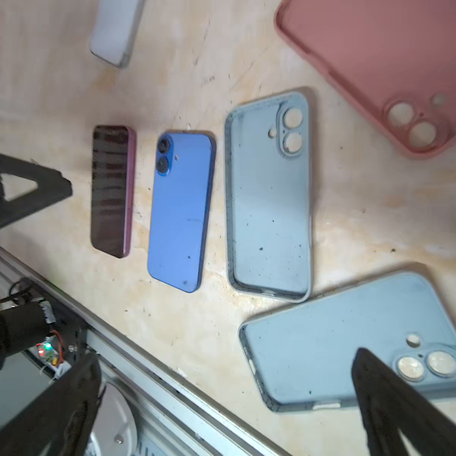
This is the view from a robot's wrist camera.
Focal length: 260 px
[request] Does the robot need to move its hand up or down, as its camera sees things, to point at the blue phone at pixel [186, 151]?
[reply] up
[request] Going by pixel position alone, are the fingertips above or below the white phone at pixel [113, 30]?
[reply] below
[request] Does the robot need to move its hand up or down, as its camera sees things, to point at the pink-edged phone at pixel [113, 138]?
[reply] up
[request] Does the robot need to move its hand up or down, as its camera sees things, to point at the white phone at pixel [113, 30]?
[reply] up
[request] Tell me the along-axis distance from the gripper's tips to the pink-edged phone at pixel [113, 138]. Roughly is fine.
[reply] 25cm
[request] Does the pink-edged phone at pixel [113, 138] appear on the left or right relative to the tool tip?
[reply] left
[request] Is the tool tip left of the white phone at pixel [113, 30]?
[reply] no
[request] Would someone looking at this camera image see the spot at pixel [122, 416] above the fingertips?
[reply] no
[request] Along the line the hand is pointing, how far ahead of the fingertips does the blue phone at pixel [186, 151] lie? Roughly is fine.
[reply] 19cm
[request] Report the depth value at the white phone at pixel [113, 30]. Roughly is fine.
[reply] 29cm
